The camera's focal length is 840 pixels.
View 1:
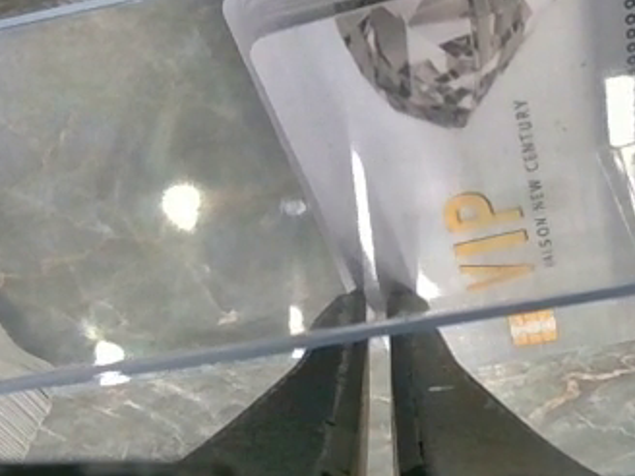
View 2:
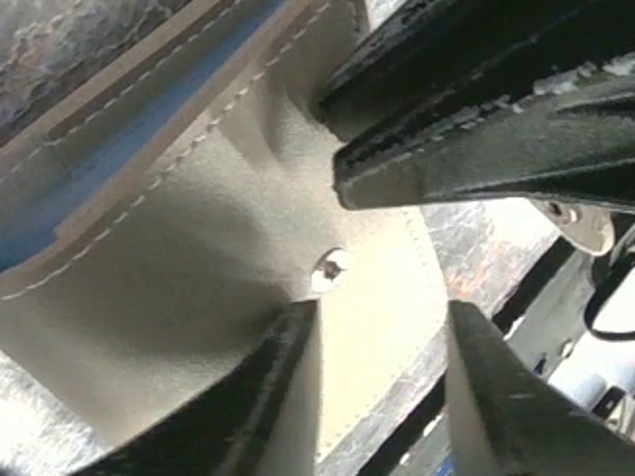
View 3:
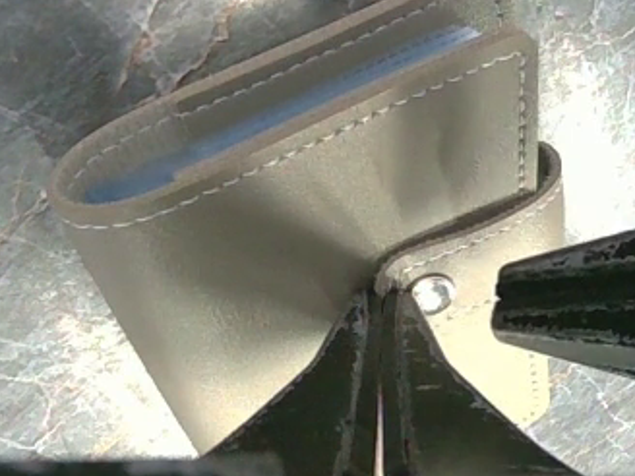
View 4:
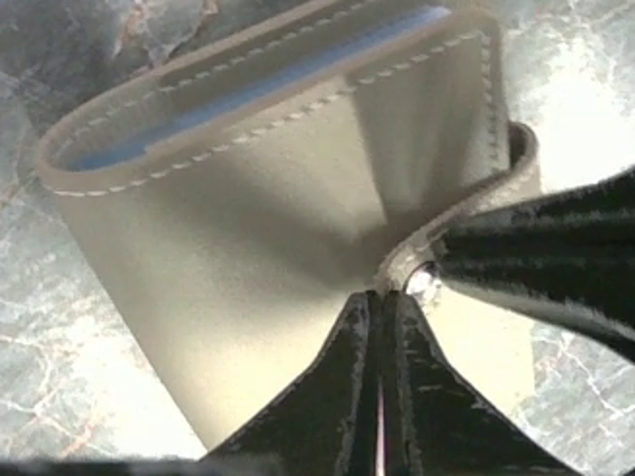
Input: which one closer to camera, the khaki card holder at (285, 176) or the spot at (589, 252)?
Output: The spot at (589, 252) is closer.
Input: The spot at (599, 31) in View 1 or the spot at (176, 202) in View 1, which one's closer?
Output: It looks like the spot at (599, 31) in View 1 is nearer.
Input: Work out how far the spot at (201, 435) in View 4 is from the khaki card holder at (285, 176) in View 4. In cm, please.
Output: Around 6.5 centimetres.
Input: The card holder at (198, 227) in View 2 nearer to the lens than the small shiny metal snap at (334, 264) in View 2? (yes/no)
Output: Yes.
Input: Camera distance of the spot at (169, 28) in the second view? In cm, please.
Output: 11.9 centimetres, roughly.
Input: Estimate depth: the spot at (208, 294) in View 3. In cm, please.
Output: That's 13.5 centimetres.
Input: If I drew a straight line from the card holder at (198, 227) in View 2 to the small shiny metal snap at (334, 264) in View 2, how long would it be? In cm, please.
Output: I'd say 3.8 centimetres.
